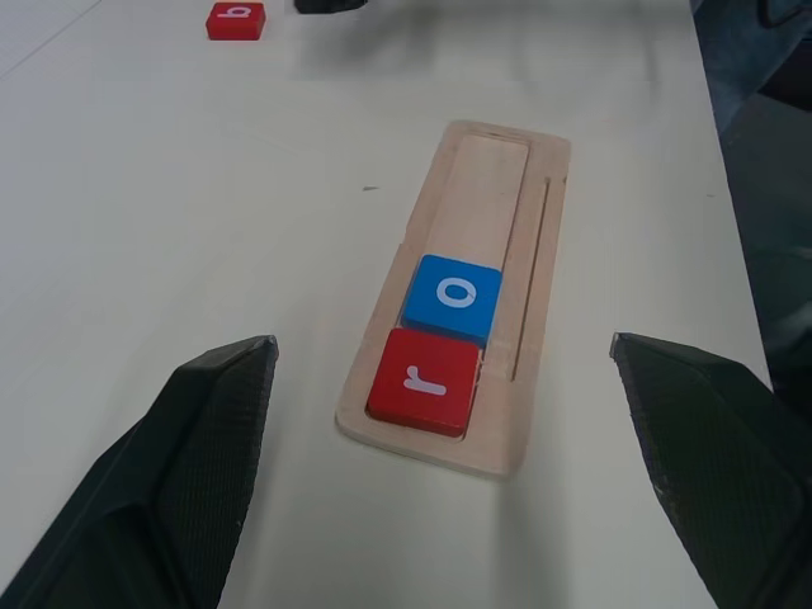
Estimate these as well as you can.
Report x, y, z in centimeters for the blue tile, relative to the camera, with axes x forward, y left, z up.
[16.1, -1.5, 0.2]
